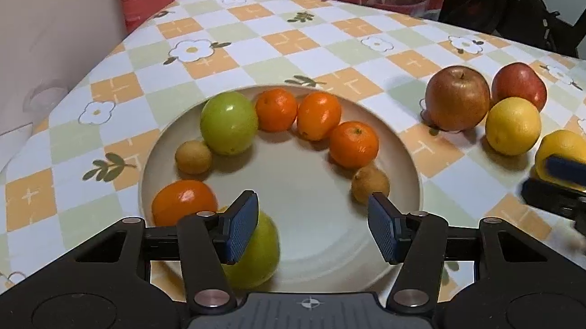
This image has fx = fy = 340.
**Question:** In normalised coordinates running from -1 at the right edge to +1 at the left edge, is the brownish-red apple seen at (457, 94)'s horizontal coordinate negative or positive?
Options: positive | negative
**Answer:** negative

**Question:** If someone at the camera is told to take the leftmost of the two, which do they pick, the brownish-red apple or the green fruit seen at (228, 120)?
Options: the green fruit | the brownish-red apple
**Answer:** the green fruit

